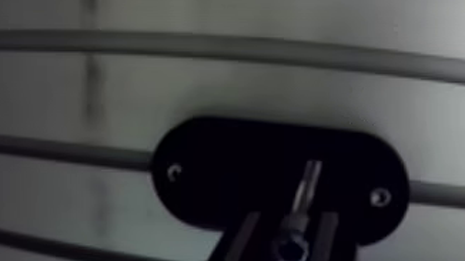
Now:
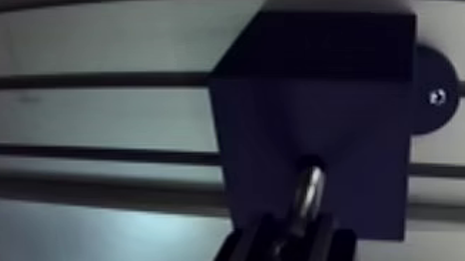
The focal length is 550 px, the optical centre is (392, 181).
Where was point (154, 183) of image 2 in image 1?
out of view
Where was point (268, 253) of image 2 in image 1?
on the gripper
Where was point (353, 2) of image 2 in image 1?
out of view
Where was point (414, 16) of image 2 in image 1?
out of view
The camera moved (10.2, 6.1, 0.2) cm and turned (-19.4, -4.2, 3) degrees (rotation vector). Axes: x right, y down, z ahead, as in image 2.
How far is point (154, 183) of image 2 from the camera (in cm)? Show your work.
In image 1: out of view, so can't triangulate
Depth ≈ 30.9 cm
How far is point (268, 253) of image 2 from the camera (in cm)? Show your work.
In image 1: it moves with the camera, so can't triangulate
Depth ≈ 15.6 cm
